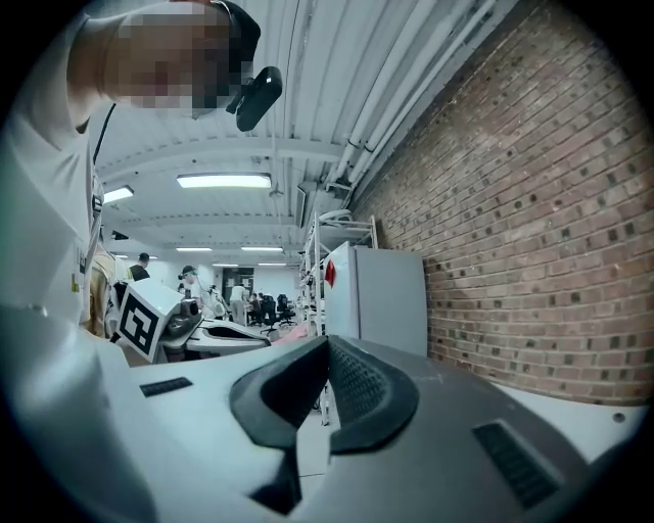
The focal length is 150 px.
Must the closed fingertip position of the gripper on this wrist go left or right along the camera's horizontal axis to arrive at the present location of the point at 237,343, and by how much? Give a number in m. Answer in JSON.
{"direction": "left", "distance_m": 0.101}

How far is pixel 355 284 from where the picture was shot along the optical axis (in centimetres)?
75.7

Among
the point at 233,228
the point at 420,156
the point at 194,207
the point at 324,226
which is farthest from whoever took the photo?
the point at 233,228

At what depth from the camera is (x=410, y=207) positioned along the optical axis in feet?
3.580

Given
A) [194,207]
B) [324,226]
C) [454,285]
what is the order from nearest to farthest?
1. [454,285]
2. [324,226]
3. [194,207]

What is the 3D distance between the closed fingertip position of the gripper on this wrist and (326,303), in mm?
1029

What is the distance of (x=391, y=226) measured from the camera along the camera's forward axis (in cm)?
133.5

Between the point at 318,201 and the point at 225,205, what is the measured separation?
1.840 m

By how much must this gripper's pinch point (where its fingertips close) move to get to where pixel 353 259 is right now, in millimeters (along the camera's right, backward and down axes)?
(129, -669, -56)

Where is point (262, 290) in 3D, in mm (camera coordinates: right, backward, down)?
(-1752, -3845, 788)

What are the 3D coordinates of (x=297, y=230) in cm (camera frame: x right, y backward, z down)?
(-69.1, -337.7, -67.6)

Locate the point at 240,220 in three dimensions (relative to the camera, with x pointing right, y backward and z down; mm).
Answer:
(-1832, -2915, -843)

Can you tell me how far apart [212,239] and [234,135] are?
3.149 m

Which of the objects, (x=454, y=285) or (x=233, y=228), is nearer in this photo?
(x=454, y=285)

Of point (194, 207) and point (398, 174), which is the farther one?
point (194, 207)

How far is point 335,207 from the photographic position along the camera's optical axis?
2306 mm

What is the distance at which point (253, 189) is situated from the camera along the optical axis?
219.8 cm

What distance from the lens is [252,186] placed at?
1.595 metres

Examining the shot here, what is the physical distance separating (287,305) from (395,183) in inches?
145.24

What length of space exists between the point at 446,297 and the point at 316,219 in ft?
3.769

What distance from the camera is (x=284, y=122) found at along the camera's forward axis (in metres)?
1.212

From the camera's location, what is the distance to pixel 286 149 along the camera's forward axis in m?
1.370

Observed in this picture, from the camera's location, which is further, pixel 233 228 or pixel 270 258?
pixel 270 258

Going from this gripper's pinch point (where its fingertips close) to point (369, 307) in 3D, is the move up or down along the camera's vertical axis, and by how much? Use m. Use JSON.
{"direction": "down", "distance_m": 0.188}

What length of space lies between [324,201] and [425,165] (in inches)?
58.01

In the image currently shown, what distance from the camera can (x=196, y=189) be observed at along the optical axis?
194.5cm

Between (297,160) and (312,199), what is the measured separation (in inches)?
22.99
